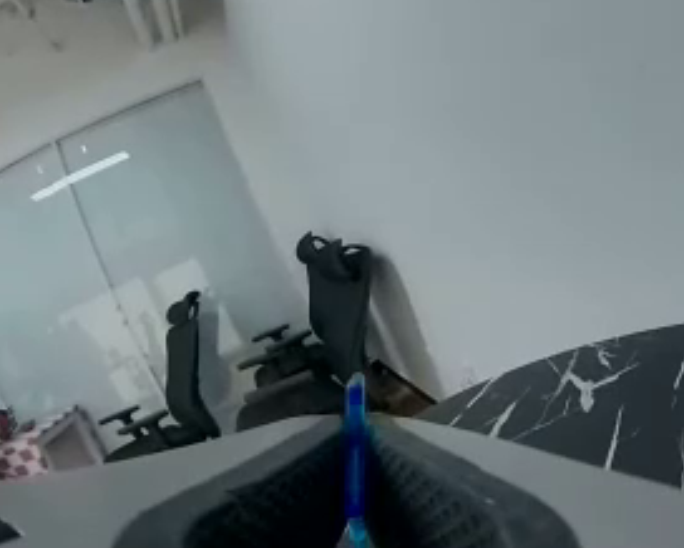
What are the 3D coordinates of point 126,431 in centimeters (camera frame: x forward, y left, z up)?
(192.1, 118.2, -88.7)

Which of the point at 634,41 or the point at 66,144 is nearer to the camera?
the point at 634,41

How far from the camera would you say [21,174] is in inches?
85.34

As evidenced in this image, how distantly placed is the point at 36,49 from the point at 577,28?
3410 millimetres

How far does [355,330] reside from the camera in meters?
1.505

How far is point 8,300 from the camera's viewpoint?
2.179m

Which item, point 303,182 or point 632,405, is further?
point 303,182

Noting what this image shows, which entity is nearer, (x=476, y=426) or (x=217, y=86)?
(x=476, y=426)

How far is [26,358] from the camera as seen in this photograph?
221.3cm

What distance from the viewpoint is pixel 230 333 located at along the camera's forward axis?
2.493m

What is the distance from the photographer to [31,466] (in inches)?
65.58

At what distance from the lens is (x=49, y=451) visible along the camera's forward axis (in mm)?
1825

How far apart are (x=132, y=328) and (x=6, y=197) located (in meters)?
1.307

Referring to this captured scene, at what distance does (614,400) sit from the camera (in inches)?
14.39

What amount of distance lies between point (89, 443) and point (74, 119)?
2209 millimetres

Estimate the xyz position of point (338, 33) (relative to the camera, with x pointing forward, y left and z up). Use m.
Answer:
(0.963, 0.015, 0.685)

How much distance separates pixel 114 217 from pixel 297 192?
1.249m
